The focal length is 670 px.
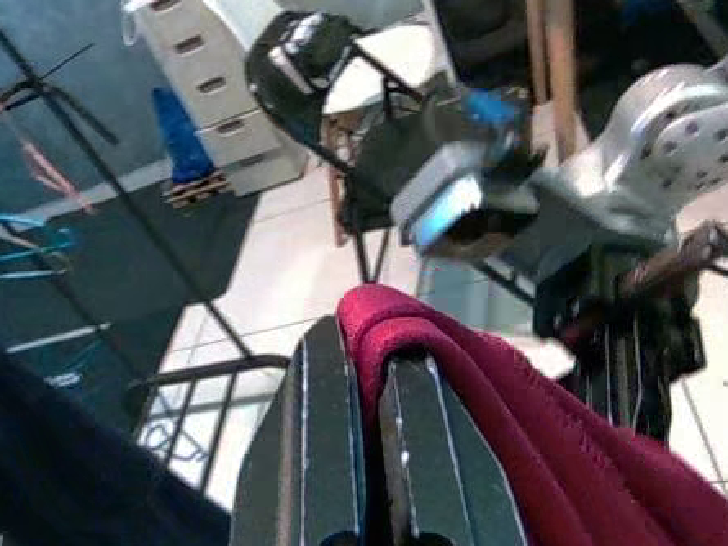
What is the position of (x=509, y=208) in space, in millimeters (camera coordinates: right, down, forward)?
(56, -25, 261)

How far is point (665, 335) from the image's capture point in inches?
11.38

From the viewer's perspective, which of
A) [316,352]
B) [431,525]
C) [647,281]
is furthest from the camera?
[647,281]

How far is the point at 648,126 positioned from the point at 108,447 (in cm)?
63.6

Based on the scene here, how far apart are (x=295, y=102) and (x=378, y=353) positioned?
42.31 inches

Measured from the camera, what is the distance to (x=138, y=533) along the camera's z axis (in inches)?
30.36

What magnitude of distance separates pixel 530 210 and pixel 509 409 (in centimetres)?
18.3

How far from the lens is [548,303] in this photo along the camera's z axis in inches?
12.60

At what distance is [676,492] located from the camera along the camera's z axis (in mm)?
129

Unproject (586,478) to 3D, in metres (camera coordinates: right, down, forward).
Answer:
(0.032, 0.029, 0.099)

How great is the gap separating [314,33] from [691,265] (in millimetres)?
988

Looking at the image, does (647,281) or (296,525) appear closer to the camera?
(296,525)

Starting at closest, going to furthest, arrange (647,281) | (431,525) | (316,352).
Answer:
(431,525) < (316,352) < (647,281)

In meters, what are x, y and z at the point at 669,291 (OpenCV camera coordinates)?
(0.128, 0.008, 0.288)

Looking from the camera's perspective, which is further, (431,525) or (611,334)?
(611,334)

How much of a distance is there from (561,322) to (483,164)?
0.315 feet

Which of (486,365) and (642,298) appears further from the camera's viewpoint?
(642,298)

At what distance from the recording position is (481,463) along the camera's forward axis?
0.252ft

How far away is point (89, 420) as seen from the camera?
71.8 cm

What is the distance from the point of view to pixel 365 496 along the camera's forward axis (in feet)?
0.240

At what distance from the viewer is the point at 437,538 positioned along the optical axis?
68mm

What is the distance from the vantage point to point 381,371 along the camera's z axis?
9.2cm
